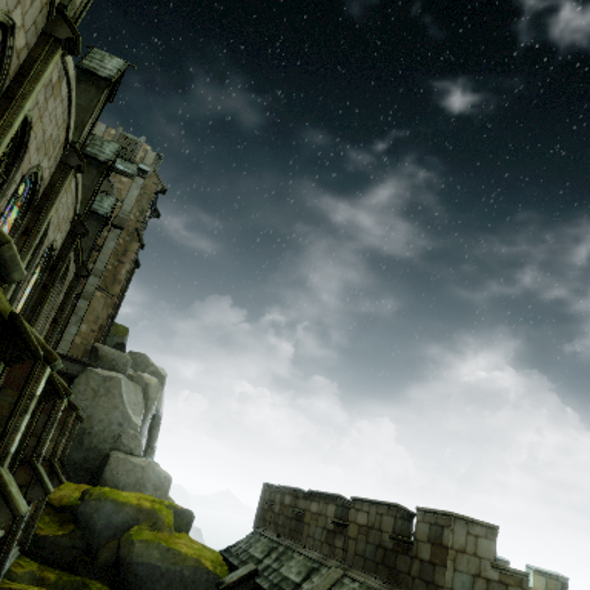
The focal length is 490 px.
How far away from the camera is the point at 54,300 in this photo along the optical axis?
25.8 meters

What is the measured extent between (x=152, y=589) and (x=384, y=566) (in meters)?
11.0

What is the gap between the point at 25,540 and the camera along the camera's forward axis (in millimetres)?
18433

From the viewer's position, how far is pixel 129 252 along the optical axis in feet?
110

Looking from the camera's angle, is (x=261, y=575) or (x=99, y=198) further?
(x=99, y=198)

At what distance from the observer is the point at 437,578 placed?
11.3 metres

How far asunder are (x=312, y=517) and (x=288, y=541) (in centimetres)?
198

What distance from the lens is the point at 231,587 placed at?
17.3 metres

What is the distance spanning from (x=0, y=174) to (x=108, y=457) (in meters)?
18.6

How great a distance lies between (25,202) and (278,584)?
15117mm

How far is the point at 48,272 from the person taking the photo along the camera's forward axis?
843 inches

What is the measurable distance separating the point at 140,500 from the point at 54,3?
64.9ft

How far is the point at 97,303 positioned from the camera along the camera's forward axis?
3108cm

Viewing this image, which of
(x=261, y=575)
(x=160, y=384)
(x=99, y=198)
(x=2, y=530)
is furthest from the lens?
(x=160, y=384)

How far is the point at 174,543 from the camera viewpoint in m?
20.7

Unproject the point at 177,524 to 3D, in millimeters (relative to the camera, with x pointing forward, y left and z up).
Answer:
(23222, 5647, -10859)

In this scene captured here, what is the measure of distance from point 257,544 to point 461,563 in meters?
11.8

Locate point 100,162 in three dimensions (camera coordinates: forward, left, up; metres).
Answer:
(23.72, 9.68, 6.57)

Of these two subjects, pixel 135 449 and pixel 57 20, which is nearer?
pixel 57 20

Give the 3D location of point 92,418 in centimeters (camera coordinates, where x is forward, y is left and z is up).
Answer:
(2764, 1162, -705)

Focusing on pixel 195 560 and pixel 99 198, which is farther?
pixel 99 198

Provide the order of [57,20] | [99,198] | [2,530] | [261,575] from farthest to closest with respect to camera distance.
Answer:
[99,198]
[261,575]
[2,530]
[57,20]

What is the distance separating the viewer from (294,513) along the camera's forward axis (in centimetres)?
1978
